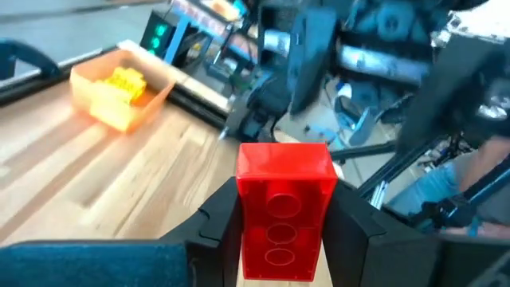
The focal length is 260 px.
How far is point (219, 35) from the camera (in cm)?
147.3
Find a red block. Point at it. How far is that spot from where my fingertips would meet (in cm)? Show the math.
Where the fingertips would meet: at (280, 191), depth ≈ 11.0 cm
Red block: at (288, 178), depth ≈ 8.3 cm
Ahead = object depth - fingertip depth = 8.3 - 11.0 = -2.7 cm
Right of the fingertips ≈ 0.0 cm
Down from the fingertips ≈ -0.8 cm
Total distance = √(ahead² + right² + down²) = √((-2.7)² + 0.0² + (-0.8)²) = 2.8 cm
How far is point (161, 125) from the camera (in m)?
0.528
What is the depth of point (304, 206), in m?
0.088
